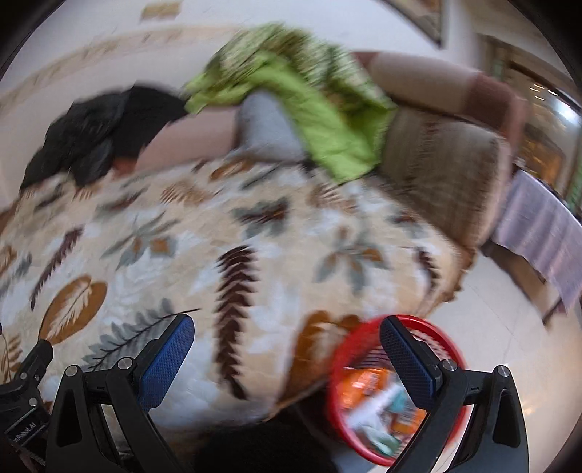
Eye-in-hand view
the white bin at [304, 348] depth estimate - no white bin visible
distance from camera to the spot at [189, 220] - 15.7 inches
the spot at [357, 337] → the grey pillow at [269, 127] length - 25.4 inches
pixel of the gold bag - not in this picture
